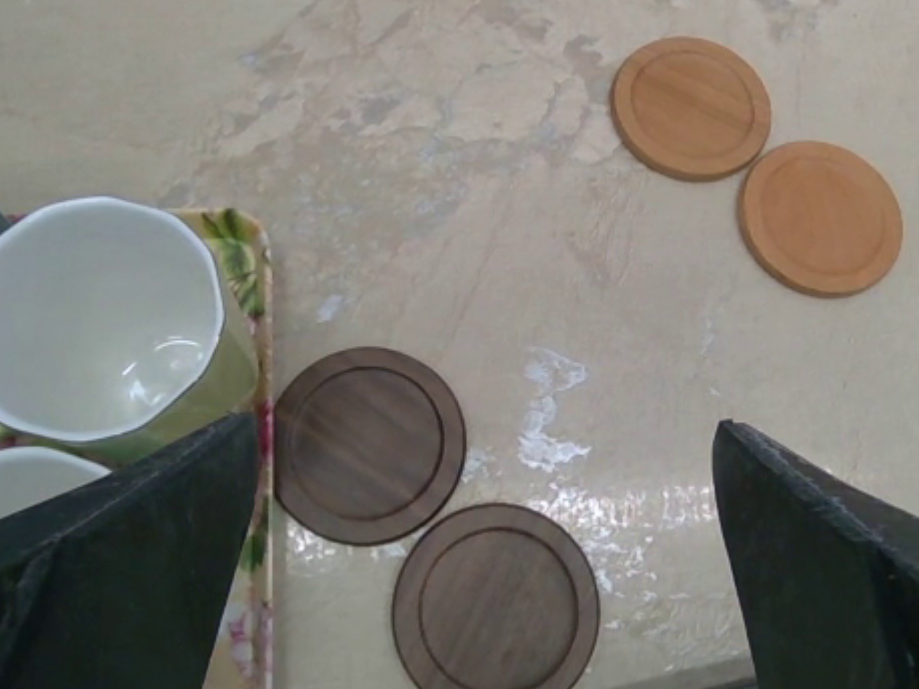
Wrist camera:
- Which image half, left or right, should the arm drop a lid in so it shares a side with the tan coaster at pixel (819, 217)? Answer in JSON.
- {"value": "right"}
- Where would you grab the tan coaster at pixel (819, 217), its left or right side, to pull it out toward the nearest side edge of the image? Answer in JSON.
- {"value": "right"}
